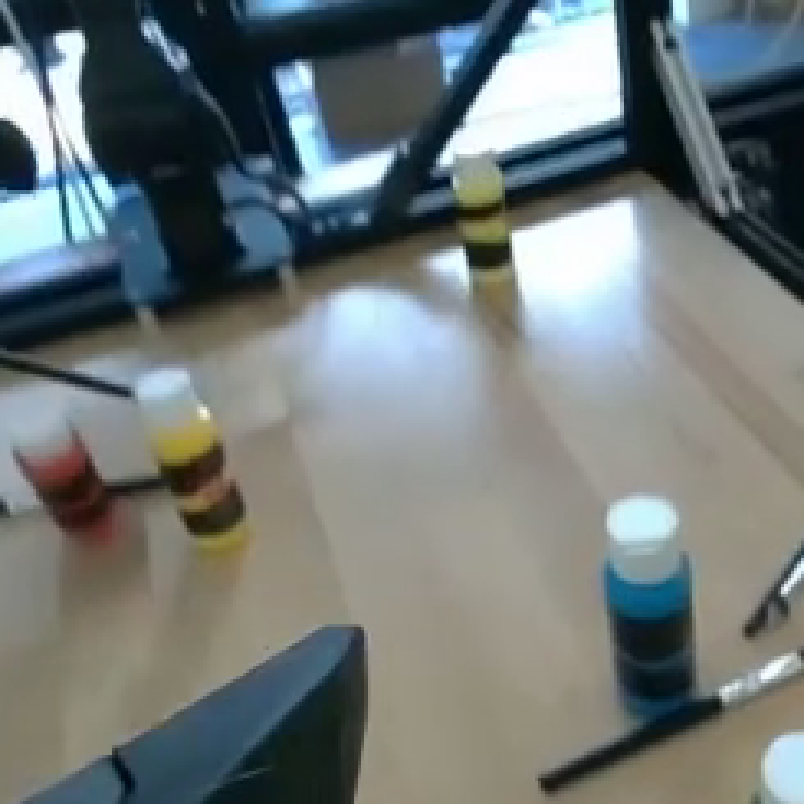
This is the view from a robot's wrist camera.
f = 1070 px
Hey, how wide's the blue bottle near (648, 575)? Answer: It's about 3.1 cm across.
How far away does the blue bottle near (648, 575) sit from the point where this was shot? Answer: It's about 39.6 cm away.
